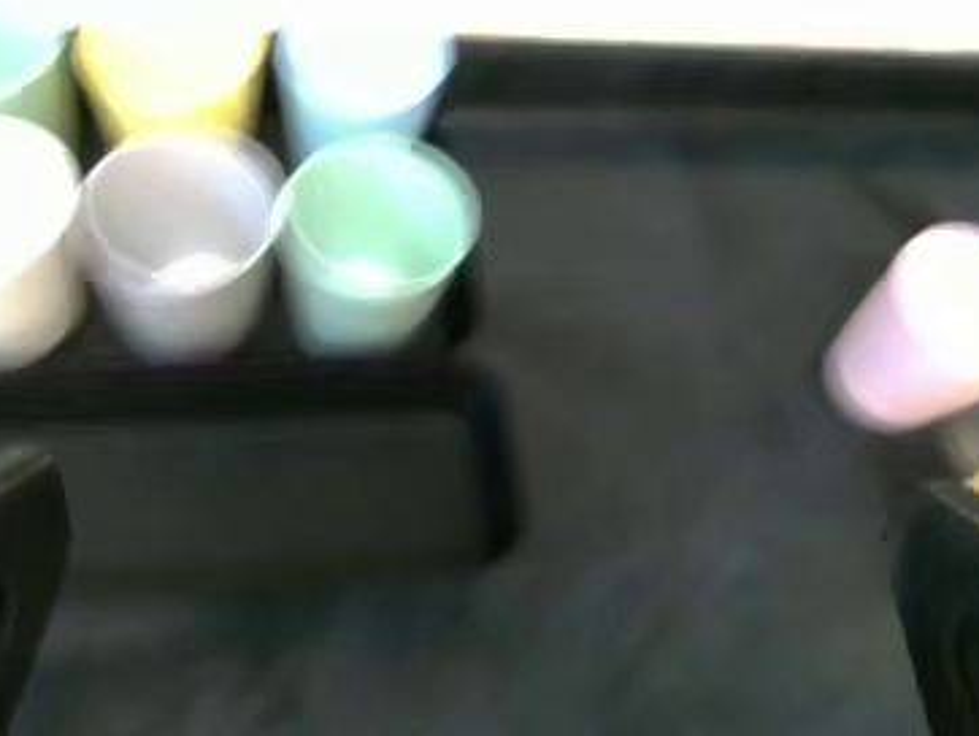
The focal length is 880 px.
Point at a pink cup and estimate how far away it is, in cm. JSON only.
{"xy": [961, 328], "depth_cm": 38.9}
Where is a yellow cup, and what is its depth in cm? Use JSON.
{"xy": [169, 74], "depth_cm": 38.9}
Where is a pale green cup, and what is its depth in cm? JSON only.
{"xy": [379, 198], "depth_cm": 38.1}
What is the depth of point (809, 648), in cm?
37.8
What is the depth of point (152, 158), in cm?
34.8
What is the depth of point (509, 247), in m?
0.47
